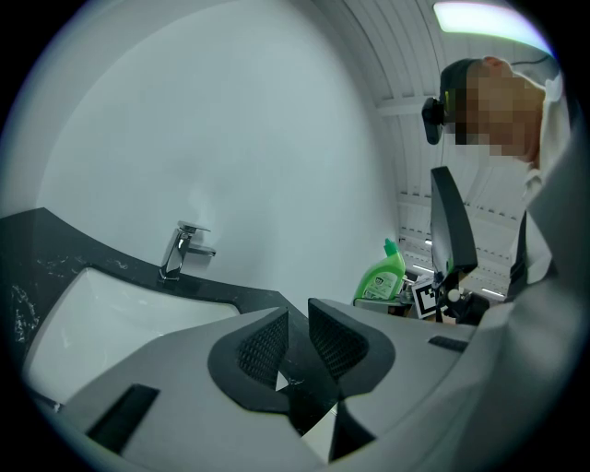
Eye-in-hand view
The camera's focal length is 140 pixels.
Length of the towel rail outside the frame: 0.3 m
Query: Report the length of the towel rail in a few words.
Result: 0.3 m
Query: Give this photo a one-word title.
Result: Washbasin
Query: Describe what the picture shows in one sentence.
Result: A gripper with black textured fingers is in front of a white sink with a chrome faucet set in a dark countertop, with a green bottle nearby and a person wearing a cap at the right.
Query: depth of the bottle at 380,276
Answer in a sentence.
Result: The bottle at 380,276 sits 28.1 centimetres from the camera.
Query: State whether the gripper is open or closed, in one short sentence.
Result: The gripper is slightly open.
